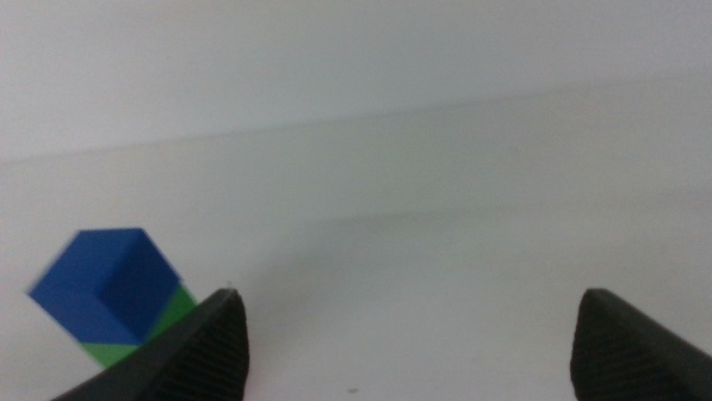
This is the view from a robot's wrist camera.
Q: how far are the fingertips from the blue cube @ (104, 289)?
231 mm away.
